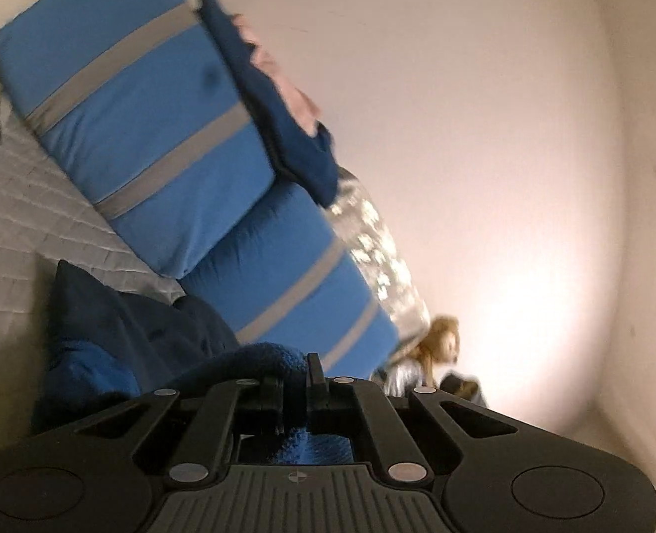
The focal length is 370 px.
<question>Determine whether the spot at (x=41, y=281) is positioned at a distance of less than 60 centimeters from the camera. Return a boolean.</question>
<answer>true</answer>
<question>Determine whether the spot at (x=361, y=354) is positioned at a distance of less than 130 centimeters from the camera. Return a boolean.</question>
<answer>true</answer>
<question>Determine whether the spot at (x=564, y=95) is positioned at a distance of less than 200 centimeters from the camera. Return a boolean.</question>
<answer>true</answer>
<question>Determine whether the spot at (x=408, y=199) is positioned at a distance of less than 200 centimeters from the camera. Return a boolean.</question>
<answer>true</answer>
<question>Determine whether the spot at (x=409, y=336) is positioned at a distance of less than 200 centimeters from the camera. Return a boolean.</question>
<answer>true</answer>
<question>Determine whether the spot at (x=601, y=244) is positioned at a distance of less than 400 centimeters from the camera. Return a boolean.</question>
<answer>true</answer>
